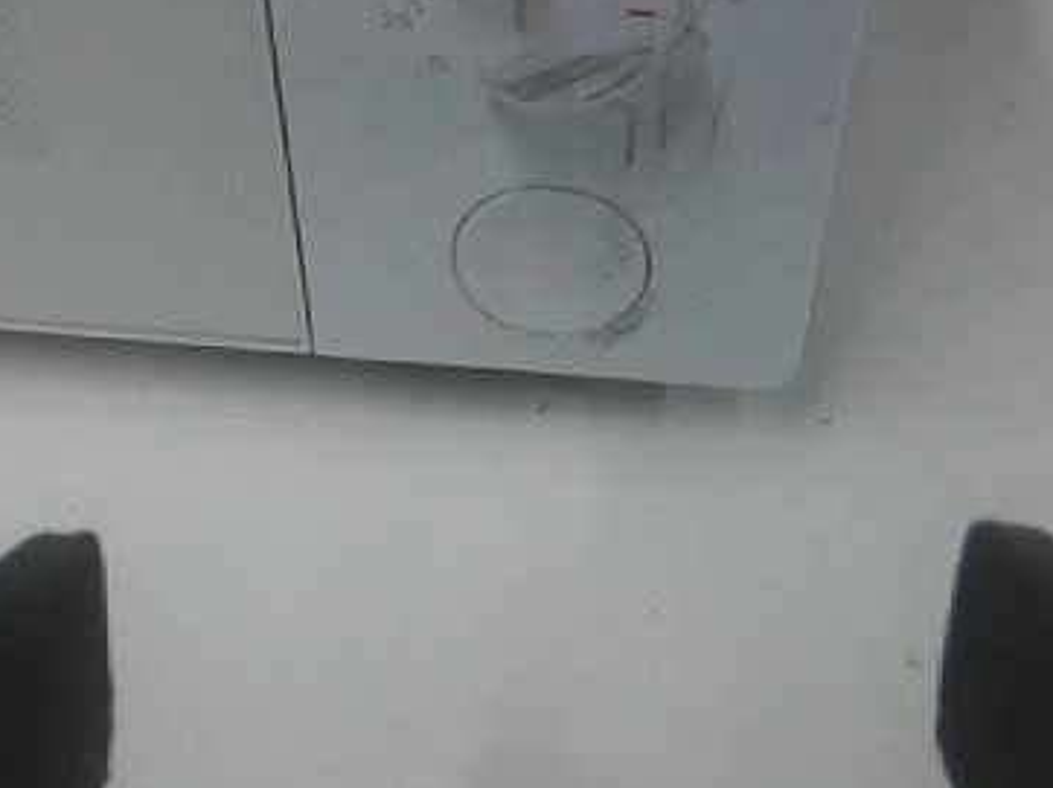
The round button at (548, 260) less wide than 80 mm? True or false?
True
